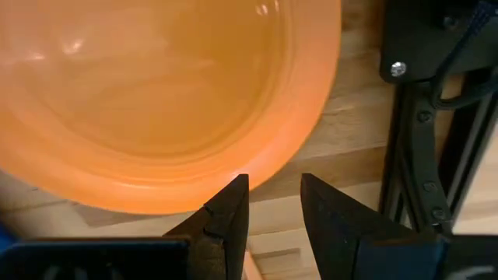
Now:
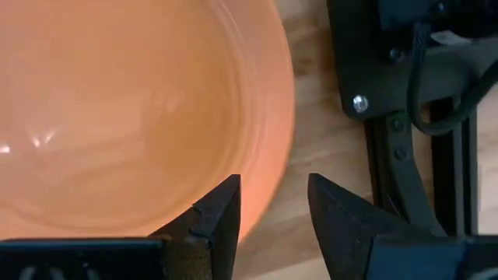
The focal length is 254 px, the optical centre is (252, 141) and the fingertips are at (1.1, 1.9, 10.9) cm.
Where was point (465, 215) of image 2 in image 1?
[463, 176]
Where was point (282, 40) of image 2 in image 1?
[337, 3]
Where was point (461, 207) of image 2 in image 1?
[462, 167]
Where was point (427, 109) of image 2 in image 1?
[460, 78]
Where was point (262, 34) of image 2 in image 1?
out of view
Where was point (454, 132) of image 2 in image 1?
[481, 101]
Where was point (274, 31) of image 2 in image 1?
out of view
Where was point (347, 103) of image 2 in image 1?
[385, 66]
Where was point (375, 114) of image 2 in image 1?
[409, 80]
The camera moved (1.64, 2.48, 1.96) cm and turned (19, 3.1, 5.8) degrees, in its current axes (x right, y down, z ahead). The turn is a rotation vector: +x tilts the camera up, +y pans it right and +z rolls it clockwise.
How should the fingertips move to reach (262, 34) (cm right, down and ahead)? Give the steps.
Match in image 1: out of view, so can't triangulate
Estimated depth: about 15.8 cm
Right of the camera = (x - centre x) * depth / focal length = (262 - 252) * 15.8 / 254 = 0.6 cm
Down from the camera = (y - centre y) * depth / focal length = (34 - 141) * 15.8 / 254 = -6.7 cm
From the fingertips = (right, down, depth) - fingertips = (0.6, -6.7, 15.8) - (1.1, 1.9, 10.9) = (-0.5, -8.6, 4.9) cm
If I closed now, would that point be between the fingertips? no
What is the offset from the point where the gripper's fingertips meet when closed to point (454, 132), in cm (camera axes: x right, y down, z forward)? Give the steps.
Match in image 1: (481, 101)
Lens distortion: small
Corrected for the turn = (481, 101) rotated by (-19, -3.1, -5.8) degrees = (454, 165)
Shift in y = 165 - 132 = 33 px
Pixels from centre = 165 - 141 = 24 px
Depth = (focal length * move down - pixels from centre * move ahead) / shift = (254 * 2.48 - 24 * 1.96) / 33 = (629.92 - 47.04) / 33 = 582.88 / 33 = 17.7 cm
Right of the camera = (x - centre x) * depth / focal length = (454 - 252) * 17.7 / 254 = 14.1 cm
Down from the camera = (y - centre y) * depth / focal length = (132 - 141) * 17.7 / 254 = -0.6 cm
From the fingertips = (right, down, depth) - fingertips = (14.1, -0.6, 17.7) - (1.1, 1.9, 10.9) = (13.0, -2.5, 6.8) cm
If I closed now, would that point be between the fingertips? no
